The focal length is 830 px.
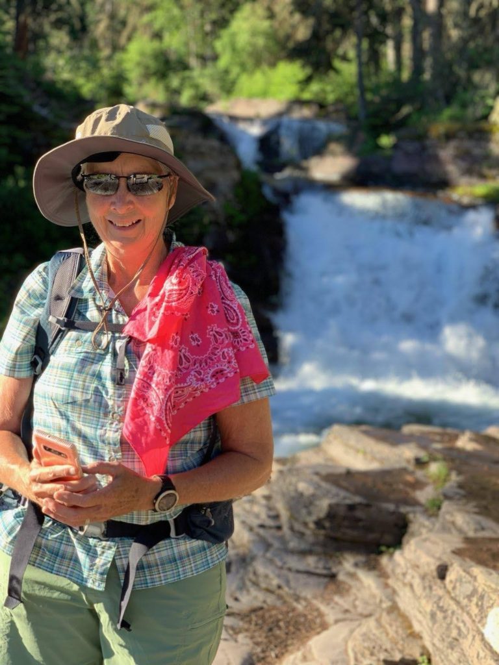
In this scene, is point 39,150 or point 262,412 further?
point 39,150

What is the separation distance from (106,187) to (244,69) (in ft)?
105

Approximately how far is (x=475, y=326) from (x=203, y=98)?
19.7 m

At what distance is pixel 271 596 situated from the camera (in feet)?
14.8

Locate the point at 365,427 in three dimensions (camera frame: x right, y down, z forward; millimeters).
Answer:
(1114, 914, 7984)

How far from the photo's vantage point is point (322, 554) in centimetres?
502

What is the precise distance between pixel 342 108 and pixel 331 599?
23.8 m

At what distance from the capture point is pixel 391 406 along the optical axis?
1136 cm

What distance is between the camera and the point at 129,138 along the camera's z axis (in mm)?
1979

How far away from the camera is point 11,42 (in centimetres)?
1844

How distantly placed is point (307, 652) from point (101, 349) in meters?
2.31

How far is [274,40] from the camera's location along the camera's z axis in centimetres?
3256

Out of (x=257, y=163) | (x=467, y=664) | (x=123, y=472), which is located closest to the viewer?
(x=123, y=472)

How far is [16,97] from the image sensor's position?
43.8 ft

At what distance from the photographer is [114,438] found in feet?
6.33

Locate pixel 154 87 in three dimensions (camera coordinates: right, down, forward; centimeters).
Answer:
(-370, -958, 3256)

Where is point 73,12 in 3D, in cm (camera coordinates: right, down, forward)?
(-462, -837, 2175)

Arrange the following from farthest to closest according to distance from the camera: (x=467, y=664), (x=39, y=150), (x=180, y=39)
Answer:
(x=180, y=39), (x=39, y=150), (x=467, y=664)

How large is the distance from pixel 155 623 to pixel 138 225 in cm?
94

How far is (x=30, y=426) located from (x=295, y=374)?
10881 millimetres

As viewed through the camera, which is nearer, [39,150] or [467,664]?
[467,664]

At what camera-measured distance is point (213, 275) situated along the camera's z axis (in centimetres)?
202

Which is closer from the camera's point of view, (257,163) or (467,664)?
(467,664)
